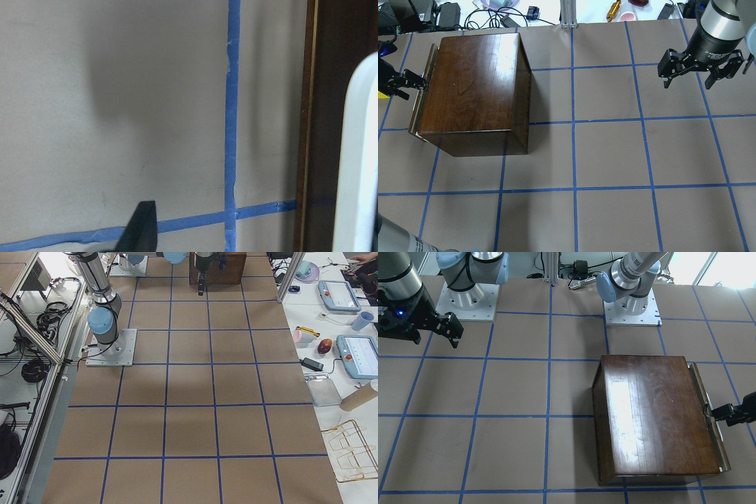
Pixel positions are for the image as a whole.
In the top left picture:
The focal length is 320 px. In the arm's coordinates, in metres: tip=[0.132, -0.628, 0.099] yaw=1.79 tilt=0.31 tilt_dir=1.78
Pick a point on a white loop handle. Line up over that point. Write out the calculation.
White loop handle: at (363, 155)
Going straight down, the gripper lands at: (199, 150)
Gap right in the picture ≈ 0.041 m
Gap up in the picture ≈ 0.033 m
Picture right, in the arm's axes = (cos(yaw), sin(yaw)) = (cos(1.79), sin(1.79)) = (-0.217, 0.976)
Picture up, in the arm's axes = (-sin(yaw), cos(yaw)) = (-0.976, -0.217)
Move = gap right × picture right + gap up × picture up = 0.041 × (-0.217, 0.976) + 0.033 × (-0.976, -0.217) = (-0.041, 0.033) m
Goal = tip + move = (0.132, -0.628) + (-0.041, 0.033) = (0.091, -0.595) m
Distance to move = √((-0.041)² + 0.033²) = 0.053 m
Lined up before moving (within 0.02 m)? 0.053 ≥ 0.02, so no
